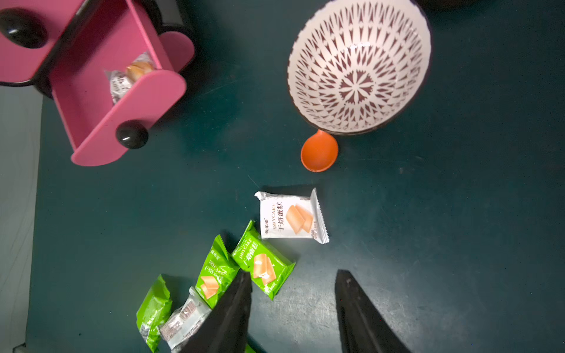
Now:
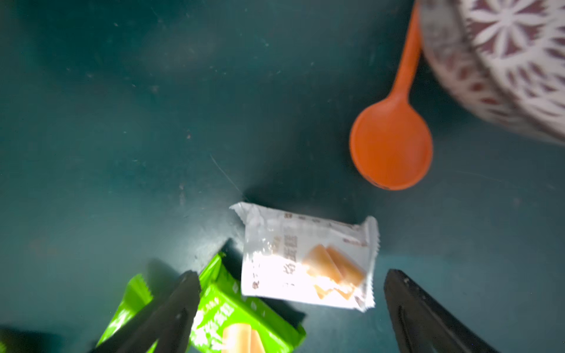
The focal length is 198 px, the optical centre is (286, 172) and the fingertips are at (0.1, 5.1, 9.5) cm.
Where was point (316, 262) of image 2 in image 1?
[292, 214]
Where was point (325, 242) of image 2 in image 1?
[294, 203]
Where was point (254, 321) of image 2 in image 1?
[268, 251]
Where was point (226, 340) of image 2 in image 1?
[255, 263]
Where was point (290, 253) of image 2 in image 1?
[280, 212]
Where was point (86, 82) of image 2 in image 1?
[201, 153]
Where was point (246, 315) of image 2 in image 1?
[264, 248]
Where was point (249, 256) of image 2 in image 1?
[263, 216]
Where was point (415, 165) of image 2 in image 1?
[329, 158]
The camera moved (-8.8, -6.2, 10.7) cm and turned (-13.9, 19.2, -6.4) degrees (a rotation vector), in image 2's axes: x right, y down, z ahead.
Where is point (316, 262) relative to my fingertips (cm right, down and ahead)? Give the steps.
In image 1: (292, 214)
Lens distortion: small
Without the rotation = (292, 214) rotated by (13.9, -19.2, 6.4) degrees = (222, 162)
Parallax in y = 162 - 262 = -100 px
Pixels from centre = 162 - 172 = -10 px
Depth = (focal length * move down - pixels from centre * move ahead) / parallax = (198 * (-6.2) - (-10) * 10.7) / (-100) = (-1227.6 - (-107)) / (-100) = -1120.6 / (-100) = 11.2 cm
Right of the camera ~ 1.7 cm
Down from the camera ~ 4.7 cm
From the fingertips = (right, down, depth) - fingertips = (1.7, 4.7, 11.2) - (0.1, 5.1, 9.5) = (1.6, -0.4, 1.7) cm
Between the fingers? no
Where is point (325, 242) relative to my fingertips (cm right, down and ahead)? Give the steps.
In image 1: (294, 203)
Lens distortion: small
Without the rotation = (294, 203) rotated by (13.9, -19.2, 6.4) degrees = (225, 151)
Parallax in x = 225 - 325 = -100 px
Pixels from centre = 225 - 286 = -61 px
Depth = (focal length * move right - pixels from centre * move ahead) / parallax = (198 * (-8.8) - (-61) * 10.7) / (-100) = (-1742.4 - (-652.7)) / (-100) = -1089.7 / (-100) = 10.9 cm
Right of the camera ~ 2.1 cm
Down from the camera ~ 3.6 cm
From the fingertips = (right, down, depth) - fingertips = (2.1, 3.6, 10.9) - (0.1, 5.1, 9.5) = (2.0, -1.5, 1.4) cm
Between the fingers? no
